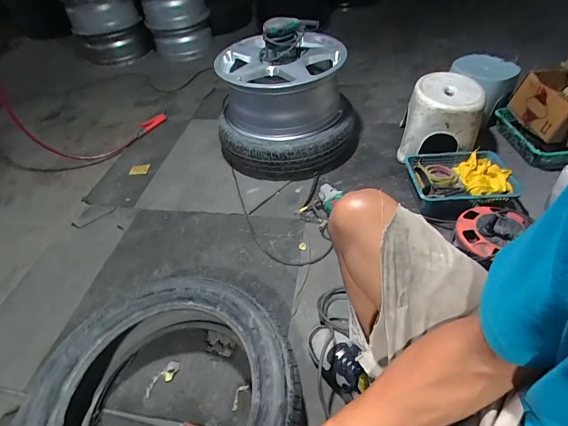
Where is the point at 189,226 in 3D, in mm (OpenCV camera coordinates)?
(-326, 48, 1101)

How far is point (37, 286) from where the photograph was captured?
92.3 centimetres

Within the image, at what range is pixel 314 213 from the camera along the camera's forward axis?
3.496 ft

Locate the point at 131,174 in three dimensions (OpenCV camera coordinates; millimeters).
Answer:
(-643, -163, 1350)

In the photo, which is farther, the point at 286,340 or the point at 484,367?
the point at 286,340

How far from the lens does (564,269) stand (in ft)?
0.795

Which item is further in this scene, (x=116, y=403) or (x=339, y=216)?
(x=116, y=403)

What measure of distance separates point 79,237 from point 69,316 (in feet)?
1.136

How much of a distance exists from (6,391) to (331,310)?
817 millimetres

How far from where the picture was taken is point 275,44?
3.637 ft

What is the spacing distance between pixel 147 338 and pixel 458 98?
120.0 centimetres

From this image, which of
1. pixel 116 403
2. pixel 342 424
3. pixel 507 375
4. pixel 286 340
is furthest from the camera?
pixel 116 403

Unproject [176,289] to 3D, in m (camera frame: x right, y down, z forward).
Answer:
(-0.246, 0.177, 0.733)

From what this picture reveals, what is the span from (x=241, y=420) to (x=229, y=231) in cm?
54.3

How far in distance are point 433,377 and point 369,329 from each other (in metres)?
0.140

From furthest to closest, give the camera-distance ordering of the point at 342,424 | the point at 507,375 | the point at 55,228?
the point at 55,228, the point at 342,424, the point at 507,375

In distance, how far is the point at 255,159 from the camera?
46.25 inches

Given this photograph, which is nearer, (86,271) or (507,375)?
(507,375)

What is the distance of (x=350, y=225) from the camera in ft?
1.447

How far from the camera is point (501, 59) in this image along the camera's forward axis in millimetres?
1258

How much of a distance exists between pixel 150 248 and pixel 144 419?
1.649 feet

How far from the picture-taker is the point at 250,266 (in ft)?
3.125

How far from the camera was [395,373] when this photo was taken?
38.3 cm
